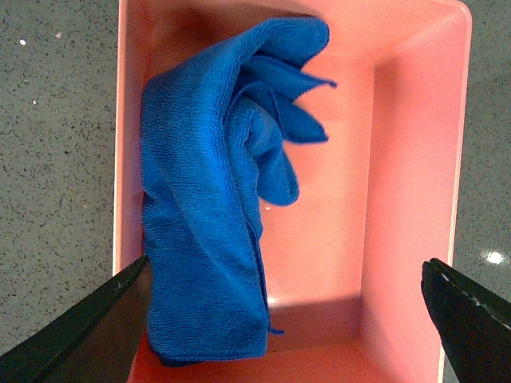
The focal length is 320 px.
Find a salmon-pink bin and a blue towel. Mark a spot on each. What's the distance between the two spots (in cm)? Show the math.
Salmon-pink bin: at (407, 159), depth: about 28.8 cm
Blue towel: at (200, 200), depth: about 22.2 cm
Gap in the image plane: about 18.0 cm
Depth gap = 28.8 - 22.2 = 6.6 cm
Distance = sqrt(gap in the image plane^2 + depth gap^2) = sqrt(18.0^2 + 6.6^2) = 19.2 cm
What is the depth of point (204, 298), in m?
0.253
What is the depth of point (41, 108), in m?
0.260
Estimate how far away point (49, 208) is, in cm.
26.5
